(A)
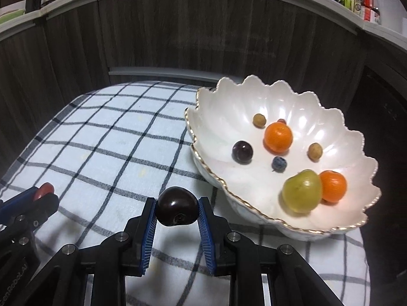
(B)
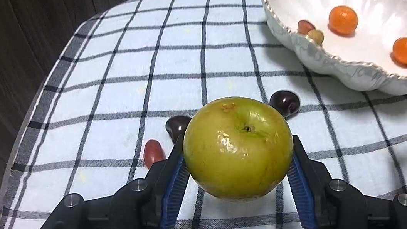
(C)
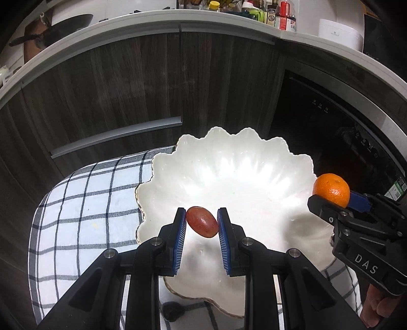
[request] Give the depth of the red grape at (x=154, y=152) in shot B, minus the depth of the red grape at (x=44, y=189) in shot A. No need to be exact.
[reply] 5 cm.
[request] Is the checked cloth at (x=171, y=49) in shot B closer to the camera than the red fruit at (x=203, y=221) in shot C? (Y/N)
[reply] N.
